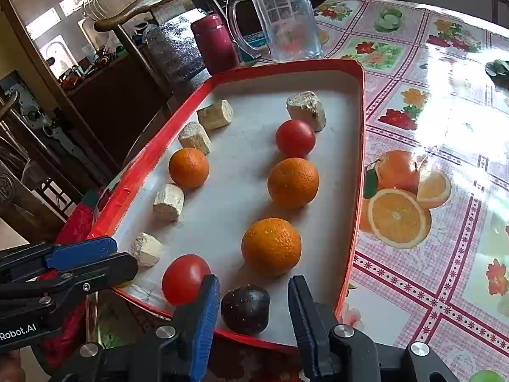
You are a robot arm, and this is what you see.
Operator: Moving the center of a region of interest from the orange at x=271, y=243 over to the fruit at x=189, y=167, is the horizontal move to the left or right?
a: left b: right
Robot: a: left
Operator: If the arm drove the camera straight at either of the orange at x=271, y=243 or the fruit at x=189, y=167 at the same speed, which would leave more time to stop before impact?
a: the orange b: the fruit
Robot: b: the fruit
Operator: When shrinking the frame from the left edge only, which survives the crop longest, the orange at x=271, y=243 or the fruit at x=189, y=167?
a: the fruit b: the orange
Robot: b: the orange
